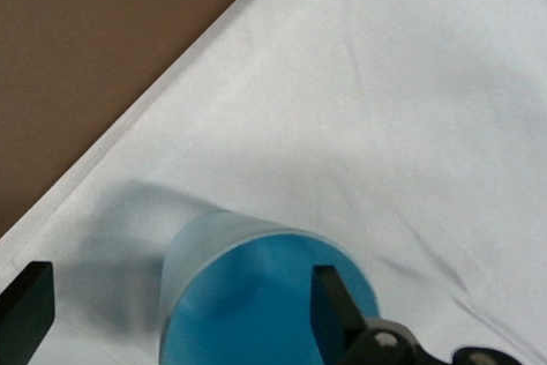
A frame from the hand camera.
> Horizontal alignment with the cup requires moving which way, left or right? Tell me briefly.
My answer: right.
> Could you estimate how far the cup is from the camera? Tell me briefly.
Depth: 21.9 centimetres.
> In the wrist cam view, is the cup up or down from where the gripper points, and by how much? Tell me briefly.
A correction of 3.2 centimetres down.
